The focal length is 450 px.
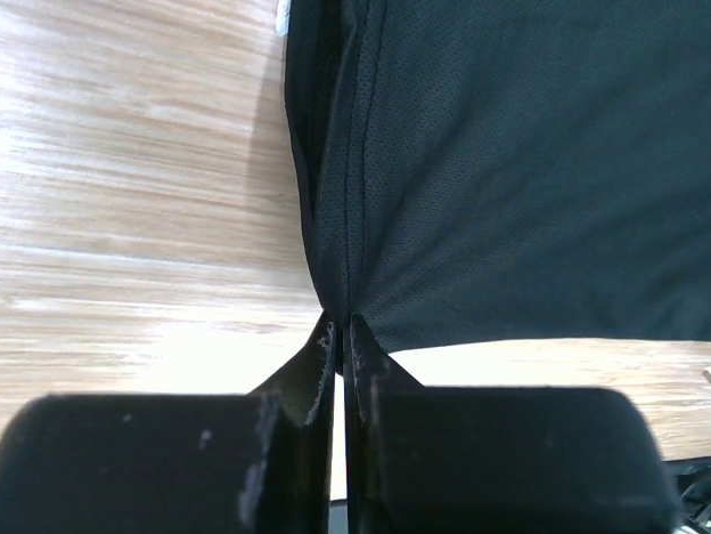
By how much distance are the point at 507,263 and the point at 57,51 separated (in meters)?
0.167

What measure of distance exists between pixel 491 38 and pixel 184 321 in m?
0.141

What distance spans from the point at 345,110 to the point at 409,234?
5.1cm

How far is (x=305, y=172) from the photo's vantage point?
0.471 feet

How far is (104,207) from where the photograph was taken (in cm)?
13.3

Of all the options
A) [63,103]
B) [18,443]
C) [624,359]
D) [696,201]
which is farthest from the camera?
[624,359]

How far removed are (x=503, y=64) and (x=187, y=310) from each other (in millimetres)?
137

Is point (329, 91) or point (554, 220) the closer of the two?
point (329, 91)

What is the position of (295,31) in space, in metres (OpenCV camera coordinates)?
(-0.017, -0.065, 0.124)

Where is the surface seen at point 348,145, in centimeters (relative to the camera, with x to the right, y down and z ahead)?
(-0.2, -4.0, 14.6)

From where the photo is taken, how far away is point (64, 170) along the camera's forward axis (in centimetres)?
12.4

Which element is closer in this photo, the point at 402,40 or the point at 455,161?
the point at 402,40

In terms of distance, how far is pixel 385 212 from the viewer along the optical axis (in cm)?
16.1

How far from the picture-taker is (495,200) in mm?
173

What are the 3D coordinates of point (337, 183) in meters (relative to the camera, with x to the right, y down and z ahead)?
(-0.006, -0.028, 0.149)

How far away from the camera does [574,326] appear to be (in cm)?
22.6

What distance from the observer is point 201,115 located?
0.128 metres

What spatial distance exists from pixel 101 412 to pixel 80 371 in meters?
0.150

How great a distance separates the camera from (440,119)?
151 mm

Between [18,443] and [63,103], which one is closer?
[18,443]

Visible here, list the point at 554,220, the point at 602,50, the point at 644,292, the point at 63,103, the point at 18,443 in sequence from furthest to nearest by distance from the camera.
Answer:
1. the point at 644,292
2. the point at 554,220
3. the point at 602,50
4. the point at 63,103
5. the point at 18,443

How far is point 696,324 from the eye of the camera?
0.830 feet

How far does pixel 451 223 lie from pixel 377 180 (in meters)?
0.036
